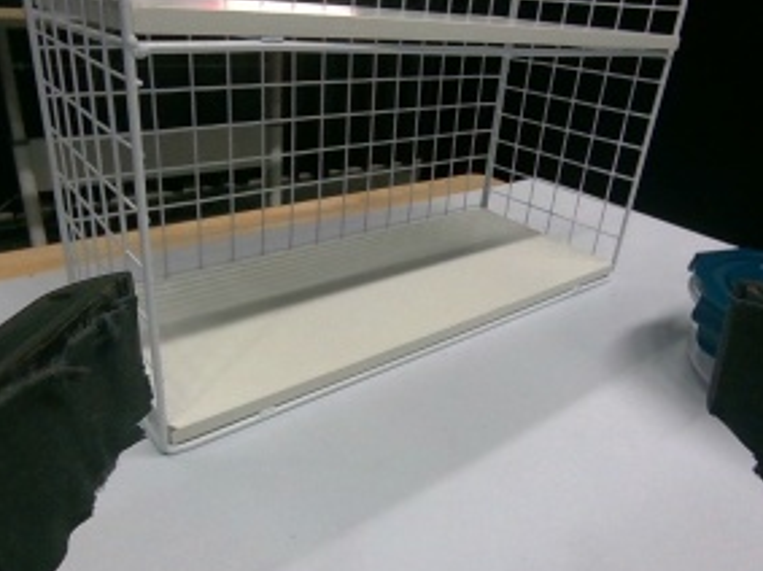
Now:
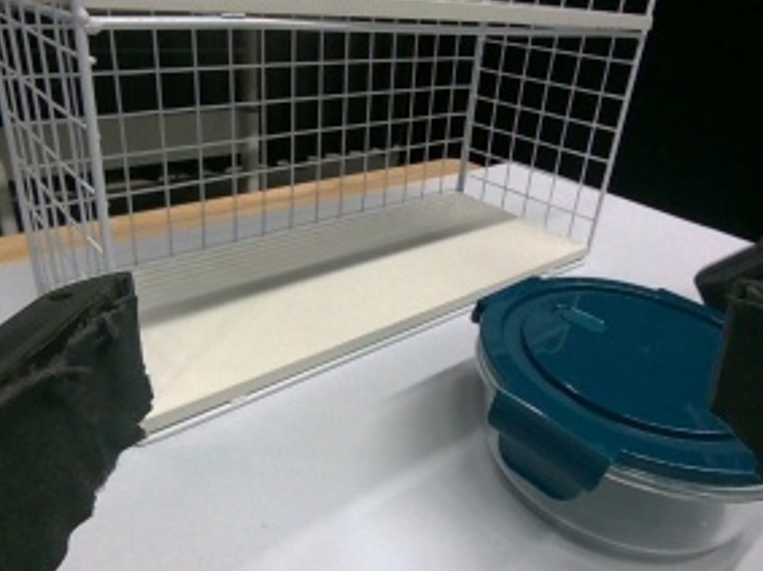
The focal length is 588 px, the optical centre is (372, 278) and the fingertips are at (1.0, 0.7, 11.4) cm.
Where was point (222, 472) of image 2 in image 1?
[249, 483]
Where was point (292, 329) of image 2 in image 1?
[319, 343]
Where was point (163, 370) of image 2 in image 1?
[192, 382]
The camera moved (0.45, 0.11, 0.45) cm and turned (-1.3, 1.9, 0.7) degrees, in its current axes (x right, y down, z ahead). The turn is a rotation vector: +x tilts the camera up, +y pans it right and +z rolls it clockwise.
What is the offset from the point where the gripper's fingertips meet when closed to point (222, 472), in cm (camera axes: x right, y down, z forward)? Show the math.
Same point in image 1: (249, 483)
Lens distortion: small, but the shift is too small to rely on once the turn is undone
Depth by eye ≈ 27.1 cm
Right of the camera = (x − centre x) × depth ÷ focal length = (222 − 372) × 27.1 ÷ 588 = -6.9 cm
Down from the camera = (y − centre y) × depth ÷ focal length = (472 − 278) × 27.1 ÷ 588 = 8.9 cm
From the fingertips = (right, down, depth) − fingertips = (-6.9, 8.9, 27.1) − (1.0, 0.7, 11.4) = (-7.9, 8.2, 15.7) cm
Between the fingers? no
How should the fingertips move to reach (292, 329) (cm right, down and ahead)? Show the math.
Same point in image 1: (319, 343)
Lens distortion: small
Corrected for the turn = (319, 343) rotated by (1.3, -1.9, -0.7) degrees = (300, 330)
Disparity in x = 300 − 292 = 8 px, too small to triangulate
Depth by eye ≈ 35.7 cm
Right of the camera = (x − centre x) × depth ÷ focal length = (292 − 372) × 35.7 ÷ 588 = -4.9 cm
Down from the camera = (y − centre y) × depth ÷ focal length = (329 − 278) × 35.7 ÷ 588 = 3.1 cm
From the fingertips = (right, down, depth) − fingertips = (-4.9, 3.1, 35.7) − (1.0, 0.7, 11.4) = (-5.9, 2.4, 24.3) cm
Between the fingers? no
